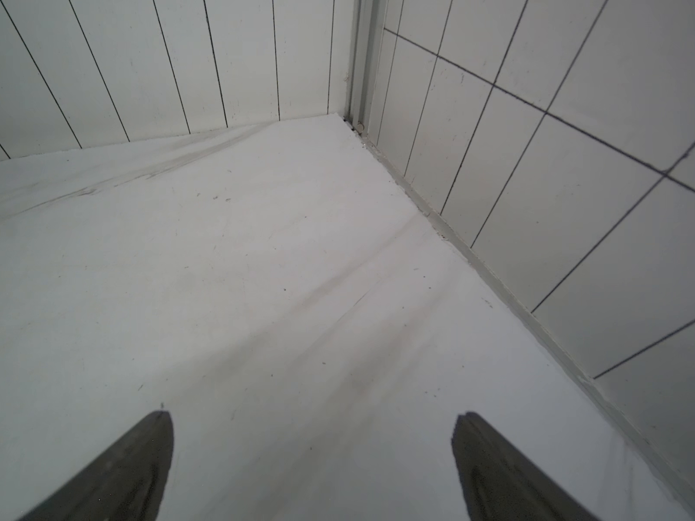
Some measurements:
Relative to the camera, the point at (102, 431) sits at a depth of 0.142 m.
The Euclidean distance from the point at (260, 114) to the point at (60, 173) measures 0.250 m.
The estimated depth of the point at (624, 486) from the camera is 0.163 m.
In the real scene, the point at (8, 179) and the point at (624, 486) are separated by 0.545 m, point to point.
